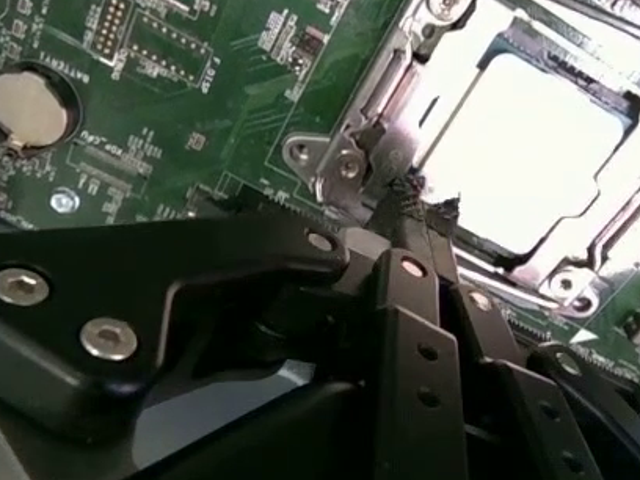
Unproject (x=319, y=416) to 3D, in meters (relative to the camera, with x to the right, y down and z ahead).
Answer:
(0.000, 0.023, 0.080)

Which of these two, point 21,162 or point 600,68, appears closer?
point 600,68

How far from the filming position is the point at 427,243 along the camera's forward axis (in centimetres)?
13.6

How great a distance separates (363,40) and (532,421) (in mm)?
102

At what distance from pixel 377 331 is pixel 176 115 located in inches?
3.81

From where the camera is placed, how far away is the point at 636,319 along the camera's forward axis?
17.8cm

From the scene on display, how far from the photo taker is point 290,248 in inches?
4.21

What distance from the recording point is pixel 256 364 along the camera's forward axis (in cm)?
10.7

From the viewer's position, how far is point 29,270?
0.255ft

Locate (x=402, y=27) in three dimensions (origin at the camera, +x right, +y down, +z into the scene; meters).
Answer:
(0.019, -0.049, 0.145)

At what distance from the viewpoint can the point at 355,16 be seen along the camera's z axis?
0.491 ft

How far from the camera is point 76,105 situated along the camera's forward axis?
16.6 cm

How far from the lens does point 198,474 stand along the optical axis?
0.066 metres

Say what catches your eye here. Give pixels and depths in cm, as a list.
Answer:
- round coin battery [29,107]: 16.3 cm

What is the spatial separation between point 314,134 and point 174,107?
0.037 m

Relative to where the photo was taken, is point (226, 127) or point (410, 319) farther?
point (226, 127)

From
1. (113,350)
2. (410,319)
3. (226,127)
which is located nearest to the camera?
(113,350)

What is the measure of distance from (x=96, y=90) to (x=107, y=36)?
14 millimetres
